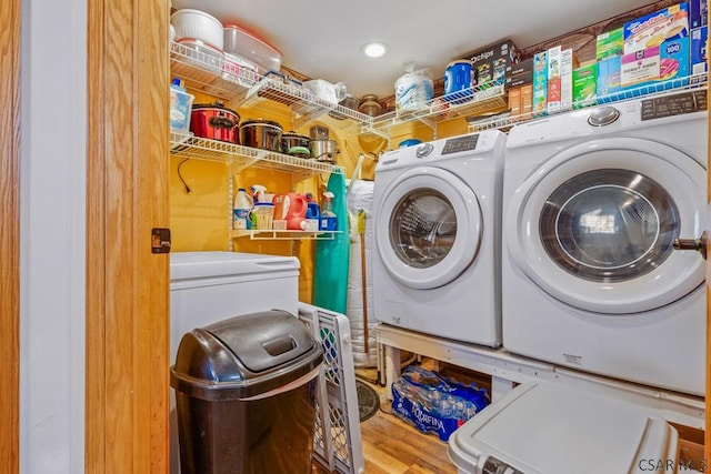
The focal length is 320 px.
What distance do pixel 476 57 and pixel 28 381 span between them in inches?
95.5

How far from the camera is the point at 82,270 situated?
55cm

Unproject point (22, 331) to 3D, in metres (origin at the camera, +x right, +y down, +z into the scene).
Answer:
(-0.52, 0.15, 0.50)

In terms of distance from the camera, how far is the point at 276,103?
2.11m

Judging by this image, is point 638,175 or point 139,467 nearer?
point 139,467

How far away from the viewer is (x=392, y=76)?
2385 mm

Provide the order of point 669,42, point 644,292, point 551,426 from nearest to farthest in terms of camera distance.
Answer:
point 551,426 < point 644,292 < point 669,42

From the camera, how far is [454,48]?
2.03 m

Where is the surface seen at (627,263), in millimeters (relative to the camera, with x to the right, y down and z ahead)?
(932, 91, 1104)

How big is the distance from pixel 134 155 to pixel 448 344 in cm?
137

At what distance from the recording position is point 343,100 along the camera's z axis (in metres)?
2.33

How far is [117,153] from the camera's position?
58 cm

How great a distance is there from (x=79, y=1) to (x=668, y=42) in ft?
6.67

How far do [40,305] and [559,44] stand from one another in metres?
2.59

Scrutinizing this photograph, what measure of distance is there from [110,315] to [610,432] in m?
1.07

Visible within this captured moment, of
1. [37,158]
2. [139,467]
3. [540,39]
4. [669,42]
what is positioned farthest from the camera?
[540,39]

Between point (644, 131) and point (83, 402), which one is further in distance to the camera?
point (644, 131)

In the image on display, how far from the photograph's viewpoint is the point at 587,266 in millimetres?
1164

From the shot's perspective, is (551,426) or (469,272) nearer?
(551,426)

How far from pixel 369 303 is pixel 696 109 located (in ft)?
5.78

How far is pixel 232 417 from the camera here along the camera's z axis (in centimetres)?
80

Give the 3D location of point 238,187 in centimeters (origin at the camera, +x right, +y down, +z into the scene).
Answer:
(-70, -30, 193)

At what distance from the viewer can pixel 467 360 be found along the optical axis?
1.42 metres
